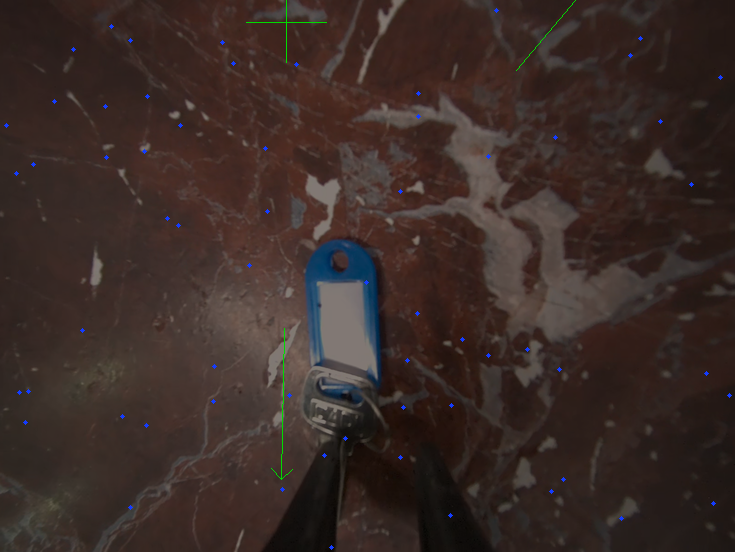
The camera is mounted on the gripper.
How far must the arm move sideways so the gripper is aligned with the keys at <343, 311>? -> 0.008 meters to the left
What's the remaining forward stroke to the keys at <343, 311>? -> 0.018 meters
